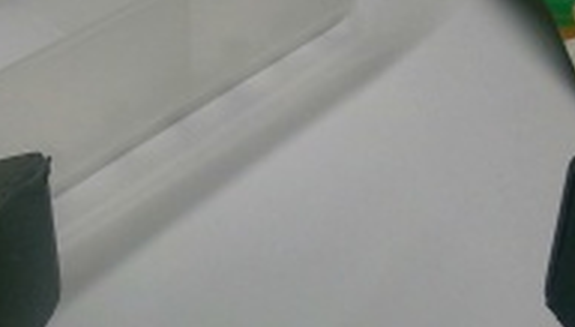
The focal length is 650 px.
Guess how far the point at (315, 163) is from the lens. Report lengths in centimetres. around 20.7 cm
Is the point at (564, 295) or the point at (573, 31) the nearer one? the point at (564, 295)
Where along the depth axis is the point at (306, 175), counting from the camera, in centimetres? around 20.2 cm
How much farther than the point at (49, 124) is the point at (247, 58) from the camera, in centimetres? around 6.1 cm
